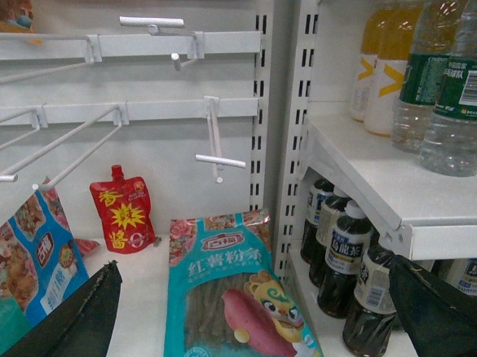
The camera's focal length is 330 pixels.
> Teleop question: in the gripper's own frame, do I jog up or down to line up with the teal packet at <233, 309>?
It's down in the gripper's frame.
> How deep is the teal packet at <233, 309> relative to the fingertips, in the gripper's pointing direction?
About 23.3cm, forward only.
